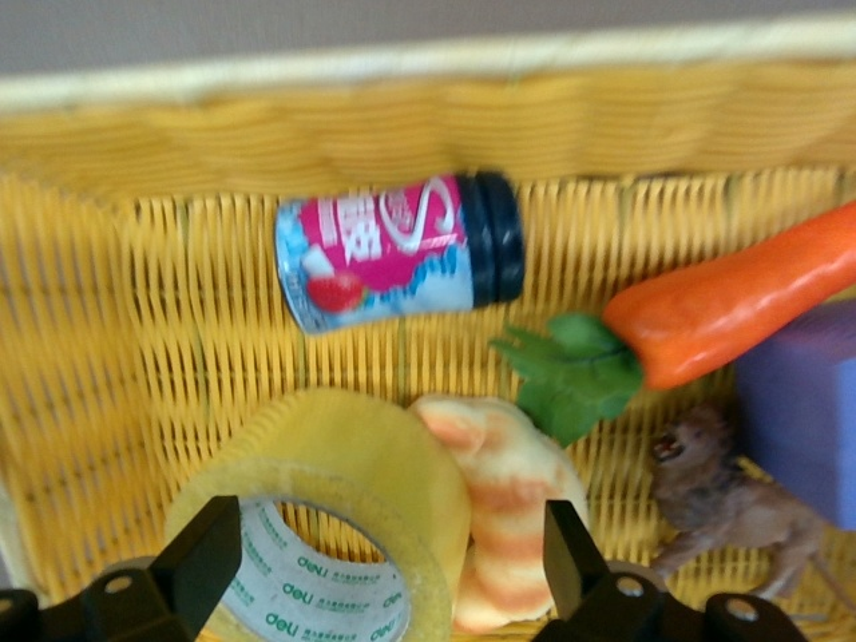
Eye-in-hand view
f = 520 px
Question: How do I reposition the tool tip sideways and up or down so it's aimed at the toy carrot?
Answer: Lining up the fingers on the toy carrot means moving them 11.7 centimeters right and 6.3 centimeters up.

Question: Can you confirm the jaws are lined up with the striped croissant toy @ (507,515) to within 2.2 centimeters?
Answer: No.

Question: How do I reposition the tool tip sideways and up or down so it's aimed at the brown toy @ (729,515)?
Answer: Along its own axes, the gripper should go toward the brown toy @ (729,515) by 13.2 centimeters right and 2.4 centimeters down.

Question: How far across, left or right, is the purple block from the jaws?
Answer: Centering the tool tip on the purple block calls for a sideways translation of 14.3 centimeters right.

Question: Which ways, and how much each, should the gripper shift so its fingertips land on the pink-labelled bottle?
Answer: To touch the pink-labelled bottle, the robot must shift its gripper 0.2 centimeters right, 8.1 centimeters up and 1.0 centimeters forward.

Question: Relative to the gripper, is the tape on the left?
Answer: Yes.

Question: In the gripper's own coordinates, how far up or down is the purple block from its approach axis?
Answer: From the hand camera's perspective, the purple block is offset from the gripper centerline by 3.0 centimeters up.

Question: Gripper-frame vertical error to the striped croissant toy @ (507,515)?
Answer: The up/down offset of the striped croissant toy @ (507,515) from the tool axis, in the tool frame, is 2.1 centimeters down.

